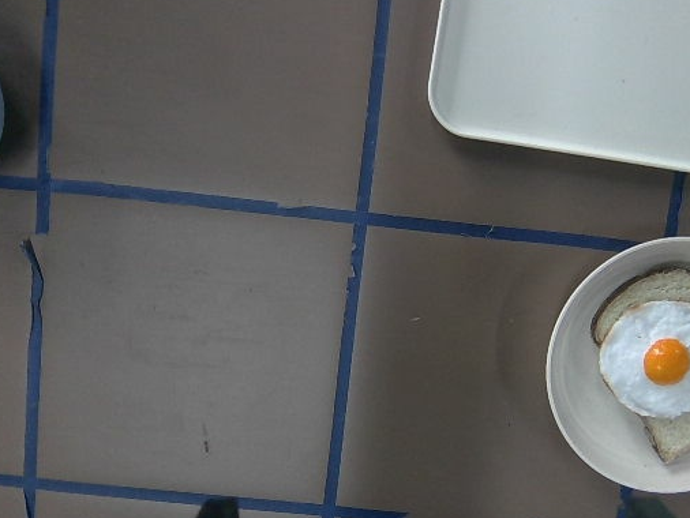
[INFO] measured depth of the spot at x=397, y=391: 499 mm
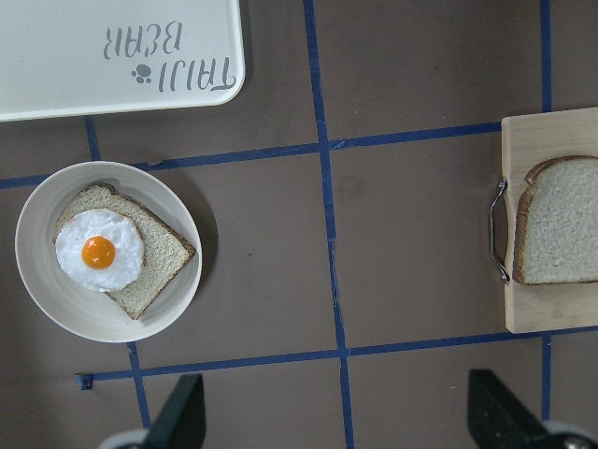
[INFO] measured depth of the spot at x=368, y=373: 510 mm
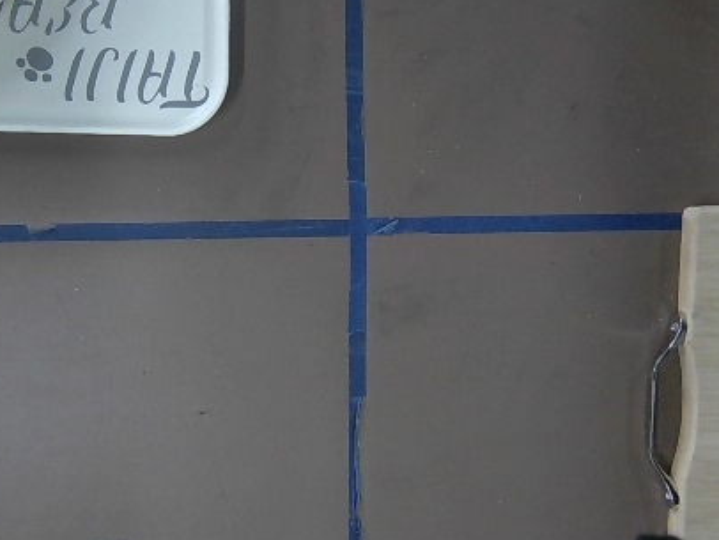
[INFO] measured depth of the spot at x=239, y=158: 465 mm
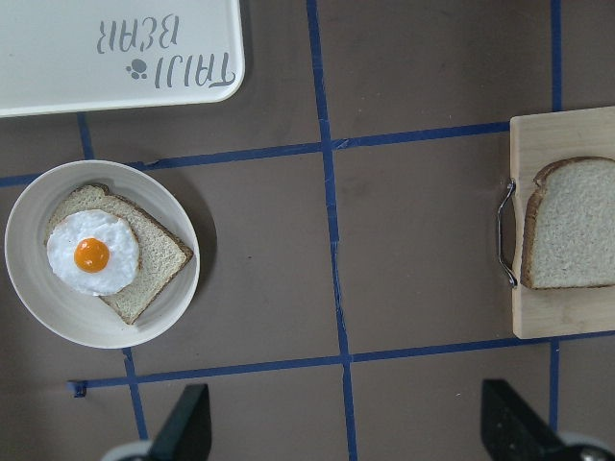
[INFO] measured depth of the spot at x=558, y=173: 440 mm
